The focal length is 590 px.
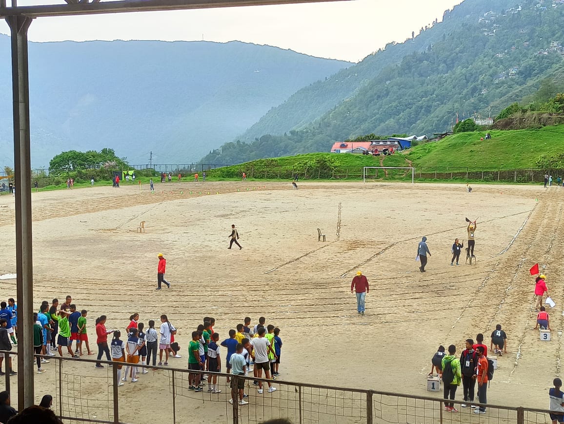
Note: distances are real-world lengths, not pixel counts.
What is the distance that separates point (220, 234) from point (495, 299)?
16.5 metres

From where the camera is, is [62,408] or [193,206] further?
[193,206]

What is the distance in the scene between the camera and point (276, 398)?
1133 centimetres

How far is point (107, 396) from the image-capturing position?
11266mm

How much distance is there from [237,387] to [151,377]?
4.30 meters

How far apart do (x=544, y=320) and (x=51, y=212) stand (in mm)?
35109

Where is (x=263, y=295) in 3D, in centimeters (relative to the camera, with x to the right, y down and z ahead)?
(-60, 272, 1923)

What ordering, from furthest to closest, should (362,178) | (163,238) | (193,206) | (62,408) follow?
1. (362,178)
2. (193,206)
3. (163,238)
4. (62,408)

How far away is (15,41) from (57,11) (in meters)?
0.76

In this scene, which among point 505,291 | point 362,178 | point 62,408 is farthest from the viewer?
point 362,178

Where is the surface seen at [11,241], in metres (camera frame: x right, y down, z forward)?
(-14.04, 1.51, 30.56)

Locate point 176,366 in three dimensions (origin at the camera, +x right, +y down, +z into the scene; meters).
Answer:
(-2.36, 3.45, 13.18)

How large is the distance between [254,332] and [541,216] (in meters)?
28.9

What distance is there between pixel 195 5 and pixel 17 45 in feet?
9.05

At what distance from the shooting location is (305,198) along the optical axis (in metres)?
50.1

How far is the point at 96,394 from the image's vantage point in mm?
11453

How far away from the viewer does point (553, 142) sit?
7881cm

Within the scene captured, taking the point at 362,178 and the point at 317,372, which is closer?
the point at 317,372

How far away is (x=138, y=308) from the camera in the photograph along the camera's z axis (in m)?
17.6

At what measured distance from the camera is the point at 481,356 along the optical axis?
11.1 metres

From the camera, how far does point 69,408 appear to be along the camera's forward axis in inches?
427

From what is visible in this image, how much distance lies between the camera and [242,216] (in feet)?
126

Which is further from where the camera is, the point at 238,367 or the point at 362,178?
the point at 362,178
